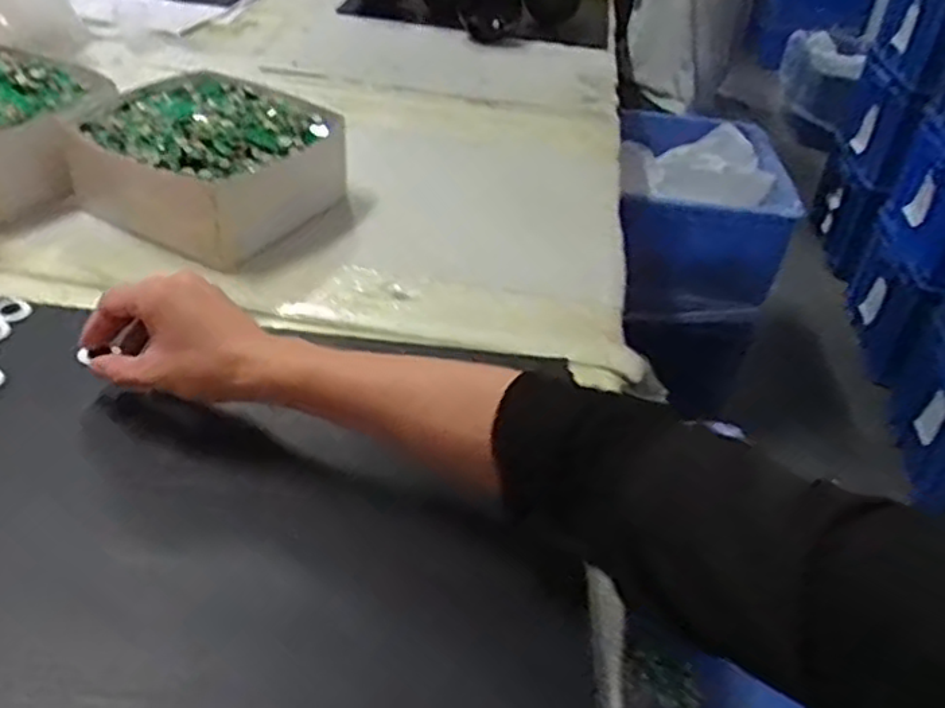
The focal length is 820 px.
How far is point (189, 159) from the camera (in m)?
0.81
